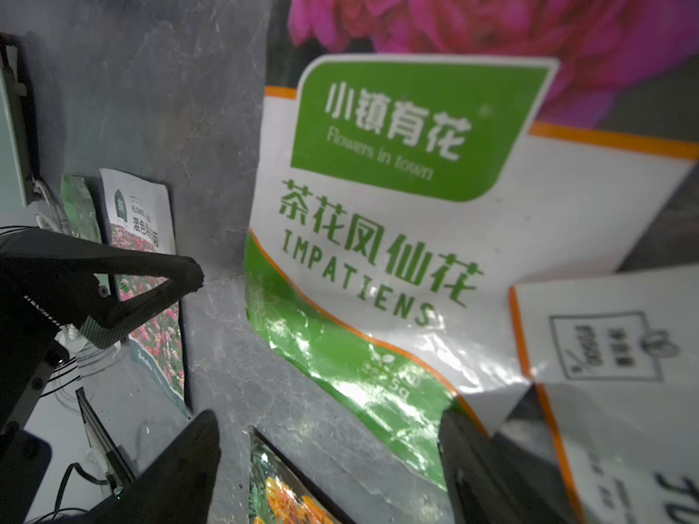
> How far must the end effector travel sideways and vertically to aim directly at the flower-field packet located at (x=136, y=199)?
Left 14.5cm, up 1.9cm
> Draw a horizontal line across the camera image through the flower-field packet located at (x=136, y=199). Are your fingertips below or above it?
Below
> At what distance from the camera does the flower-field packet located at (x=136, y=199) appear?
22.3cm
